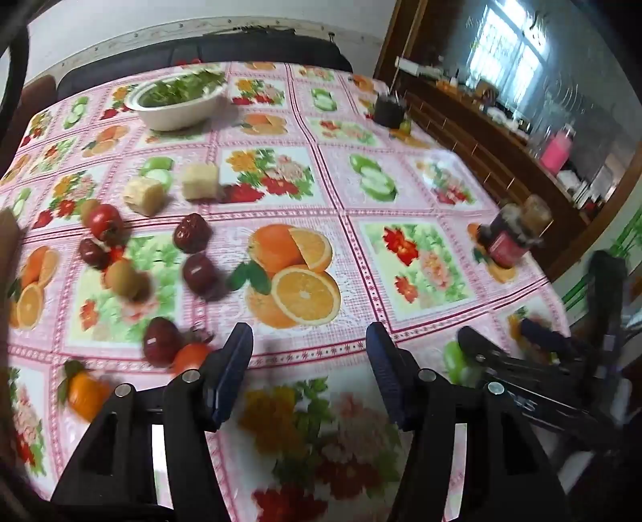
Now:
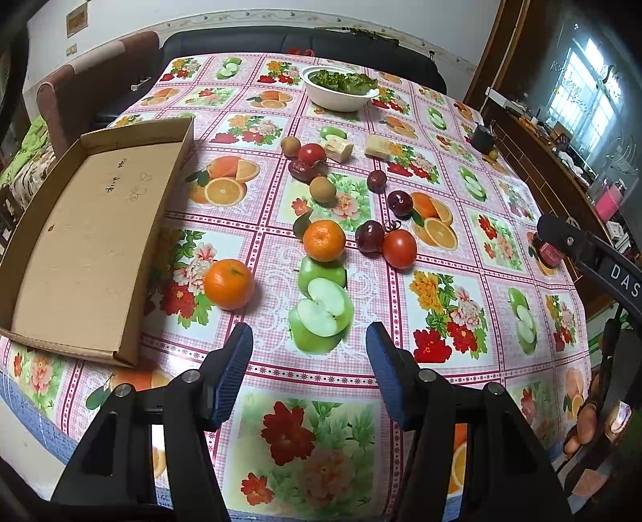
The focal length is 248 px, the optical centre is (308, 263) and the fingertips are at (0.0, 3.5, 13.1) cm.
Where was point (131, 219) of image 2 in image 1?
out of view
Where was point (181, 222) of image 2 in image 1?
[6, 356]
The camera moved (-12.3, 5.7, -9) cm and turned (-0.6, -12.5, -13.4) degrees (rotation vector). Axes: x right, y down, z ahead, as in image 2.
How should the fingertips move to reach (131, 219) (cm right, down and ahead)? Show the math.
Same point in image 1: out of view, so can't triangulate
Estimated depth ≈ 19.6 cm
Right of the camera ≈ -17.4 cm
Down from the camera ≈ -4.3 cm
From the fingertips = (right, down, depth) - fingertips = (-17.4, -4.3, 19.6) - (0.0, 3.5, 13.1) = (-17.4, -7.8, 6.5) cm
Between the fingers? no
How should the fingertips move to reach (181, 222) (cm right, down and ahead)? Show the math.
Same point in image 1: (6, 356)
Lens distortion: too large to triangulate
Estimated depth ≈ 21.0 cm
Right of the camera ≈ -12.1 cm
Down from the camera ≈ -3.9 cm
From the fingertips = (right, down, depth) - fingertips = (-12.1, -3.9, 21.0) - (0.0, 3.5, 13.1) = (-12.1, -7.4, 7.9) cm
Between the fingers? no
